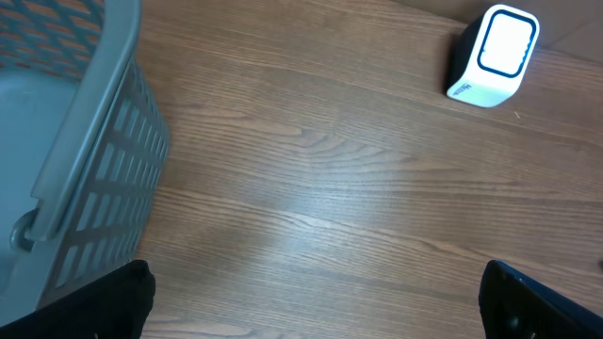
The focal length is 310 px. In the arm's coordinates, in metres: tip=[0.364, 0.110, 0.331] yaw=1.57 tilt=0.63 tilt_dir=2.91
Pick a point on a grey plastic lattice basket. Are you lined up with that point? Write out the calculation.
Grey plastic lattice basket: at (85, 135)
Spot straight below the gripper: (261, 232)
Offset right in the image ≈ -0.103 m
Offset up in the image ≈ 0.061 m
Image right, in the arm's axes = (cos(yaw), sin(yaw)) = (cos(1.57), sin(1.57)) = (0.001, 1.000)
Image up, in the arm's axes = (-sin(yaw), cos(yaw)) = (-1.000, 0.001)
Move = offset right × image right + offset up × image up = -0.103 × (0.001, 1.000) + 0.061 × (-1.000, 0.001) = (-0.061, -0.103) m
New position = tip + move = (0.364, 0.110) + (-0.061, -0.103) = (0.303, 0.007) m
Length of the move = √((-0.061)² + (-0.103)²) = 0.120 m
Lined up (within 0.02 m)? 0.120 ≥ 0.02, so no
